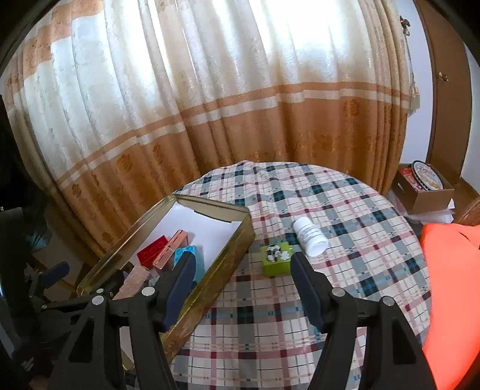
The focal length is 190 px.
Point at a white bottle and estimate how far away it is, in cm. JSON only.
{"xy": [309, 235], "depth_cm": 23.4}
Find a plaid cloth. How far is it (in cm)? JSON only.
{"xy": [345, 264], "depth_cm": 21.9}
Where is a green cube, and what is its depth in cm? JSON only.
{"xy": [275, 256], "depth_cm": 22.7}
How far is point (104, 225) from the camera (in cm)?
83.8
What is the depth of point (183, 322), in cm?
17.0
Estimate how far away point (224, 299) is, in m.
0.224
